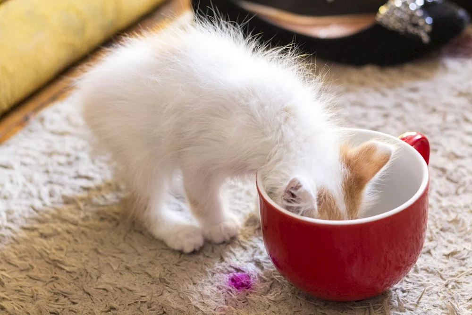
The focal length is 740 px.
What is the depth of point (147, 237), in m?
0.576
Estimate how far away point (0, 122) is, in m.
0.741
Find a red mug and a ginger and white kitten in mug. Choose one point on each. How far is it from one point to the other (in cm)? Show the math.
Red mug: pixel (356, 239), depth ≈ 44.2 cm
Ginger and white kitten in mug: pixel (220, 129), depth ≈ 50.4 cm
Gap across the image ≈ 10.6 cm
Depth gap = 50.4 − 44.2 = 6.2 cm
Distance = √(gap across the image² + depth gap²) = √(10.6² + 6.2²) = 12.3 cm
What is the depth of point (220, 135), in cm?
50.4
